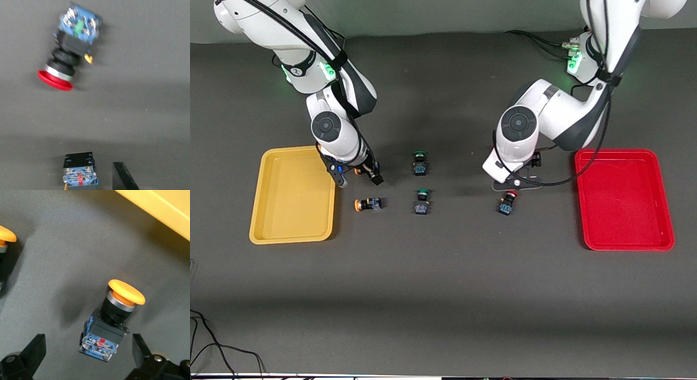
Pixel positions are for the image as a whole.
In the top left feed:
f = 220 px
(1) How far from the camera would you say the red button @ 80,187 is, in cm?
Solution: Looks like 23.9 cm.
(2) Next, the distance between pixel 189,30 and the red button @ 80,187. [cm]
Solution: Best guess: 19.8 cm.
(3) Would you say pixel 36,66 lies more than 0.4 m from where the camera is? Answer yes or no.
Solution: No.
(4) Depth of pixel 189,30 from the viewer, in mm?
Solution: Maybe 224 mm.
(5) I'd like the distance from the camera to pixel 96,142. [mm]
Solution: Approximately 258 mm.
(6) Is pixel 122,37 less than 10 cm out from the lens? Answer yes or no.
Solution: No.
